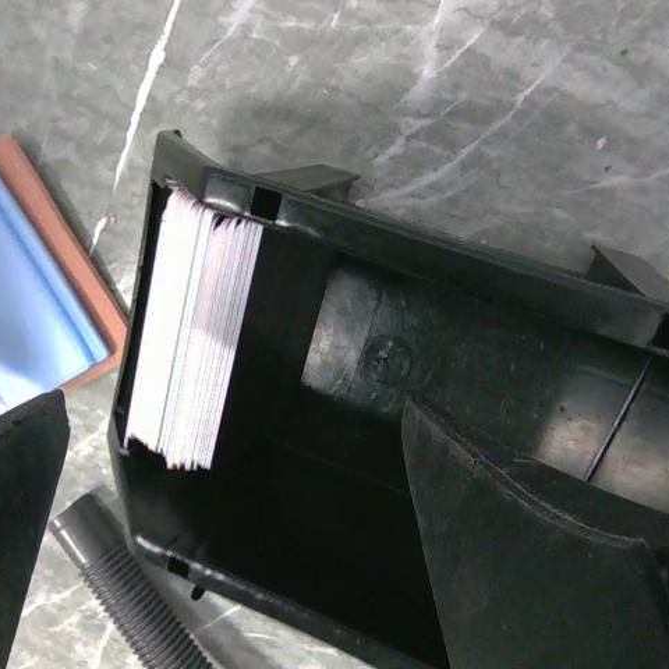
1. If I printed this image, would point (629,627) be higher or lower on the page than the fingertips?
Lower.
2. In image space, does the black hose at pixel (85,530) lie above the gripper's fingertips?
No.
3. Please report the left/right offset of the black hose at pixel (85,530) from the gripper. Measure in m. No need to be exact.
Left 0.07 m.
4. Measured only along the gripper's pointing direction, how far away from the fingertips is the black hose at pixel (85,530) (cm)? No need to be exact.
Around 3 cm.
